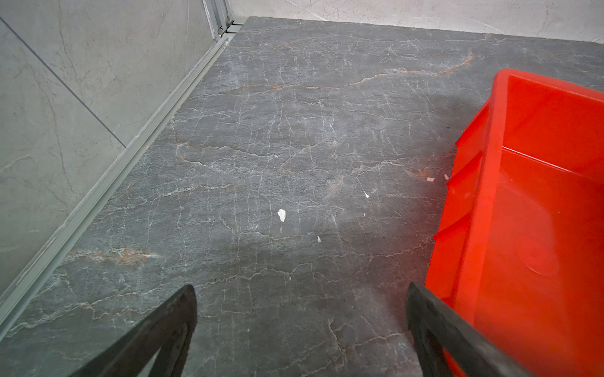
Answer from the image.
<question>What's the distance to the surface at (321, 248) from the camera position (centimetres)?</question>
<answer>15.6 centimetres</answer>
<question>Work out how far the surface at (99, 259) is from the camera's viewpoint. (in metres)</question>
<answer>0.160 metres</answer>
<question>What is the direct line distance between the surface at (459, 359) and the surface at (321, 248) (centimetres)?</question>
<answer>10.3 centimetres</answer>
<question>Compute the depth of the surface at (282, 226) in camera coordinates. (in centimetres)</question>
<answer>16.7 centimetres</answer>
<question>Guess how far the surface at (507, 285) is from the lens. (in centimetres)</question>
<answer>13.6 centimetres</answer>
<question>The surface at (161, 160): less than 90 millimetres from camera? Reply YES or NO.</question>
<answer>NO</answer>
